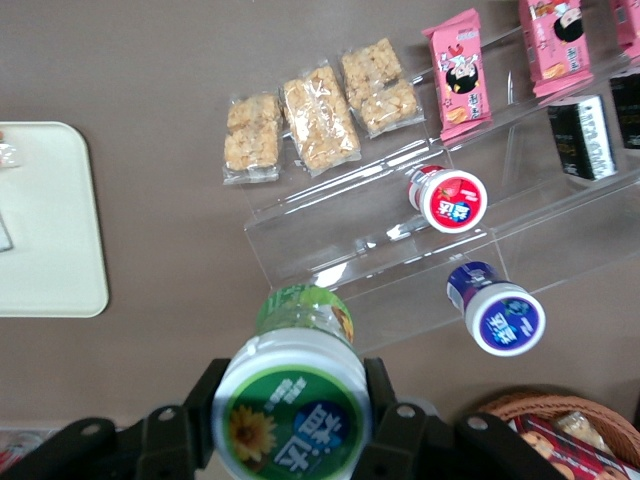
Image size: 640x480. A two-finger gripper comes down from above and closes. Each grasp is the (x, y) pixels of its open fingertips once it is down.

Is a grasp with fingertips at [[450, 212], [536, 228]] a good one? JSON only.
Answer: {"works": false, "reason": "finger_hits_object"}

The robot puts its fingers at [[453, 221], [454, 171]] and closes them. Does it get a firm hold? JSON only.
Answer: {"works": false, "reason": "too_narrow"}

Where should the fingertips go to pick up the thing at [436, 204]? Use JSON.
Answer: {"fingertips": [[426, 233], [464, 160]]}

